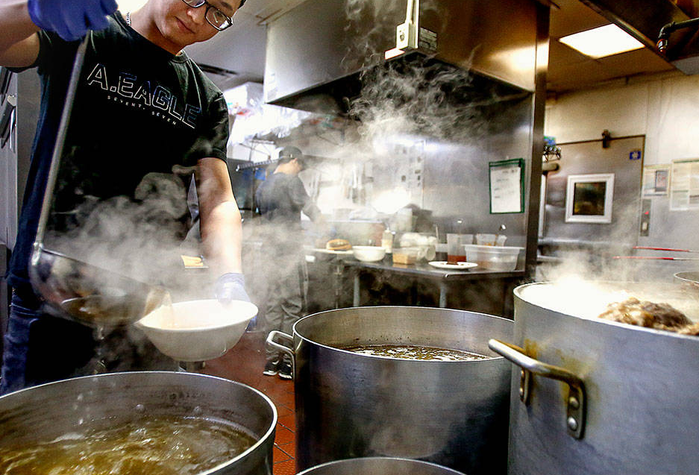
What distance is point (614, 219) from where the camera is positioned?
5.29 meters

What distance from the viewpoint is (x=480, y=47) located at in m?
3.28

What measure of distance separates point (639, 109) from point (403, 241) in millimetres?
3786

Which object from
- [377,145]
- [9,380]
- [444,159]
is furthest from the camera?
[377,145]

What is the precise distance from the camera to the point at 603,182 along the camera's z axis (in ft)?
17.8

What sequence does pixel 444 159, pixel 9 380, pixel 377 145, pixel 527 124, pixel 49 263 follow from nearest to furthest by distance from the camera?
pixel 49 263
pixel 9 380
pixel 527 124
pixel 444 159
pixel 377 145

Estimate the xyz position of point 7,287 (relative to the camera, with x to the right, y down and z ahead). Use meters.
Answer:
(-1.68, 0.26, 2.29)

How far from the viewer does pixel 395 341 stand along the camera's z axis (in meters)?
1.59

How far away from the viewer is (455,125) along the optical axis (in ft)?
14.3

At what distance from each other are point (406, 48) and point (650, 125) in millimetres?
3963

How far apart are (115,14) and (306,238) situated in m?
3.65

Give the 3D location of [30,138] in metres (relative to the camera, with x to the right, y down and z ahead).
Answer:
(-1.47, -0.45, 2.20)

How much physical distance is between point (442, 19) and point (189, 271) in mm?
2388

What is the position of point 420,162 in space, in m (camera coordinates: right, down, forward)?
(0.81, -0.83, 4.86)

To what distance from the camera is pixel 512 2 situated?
3499 millimetres

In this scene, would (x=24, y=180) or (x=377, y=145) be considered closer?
(x=24, y=180)

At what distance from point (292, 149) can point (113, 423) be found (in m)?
4.18

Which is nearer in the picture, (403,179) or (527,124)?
(527,124)

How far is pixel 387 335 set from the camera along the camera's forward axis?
159 centimetres

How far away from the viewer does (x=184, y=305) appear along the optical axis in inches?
56.7

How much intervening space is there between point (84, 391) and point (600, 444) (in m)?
1.02

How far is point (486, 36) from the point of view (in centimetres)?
332

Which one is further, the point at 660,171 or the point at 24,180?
the point at 660,171
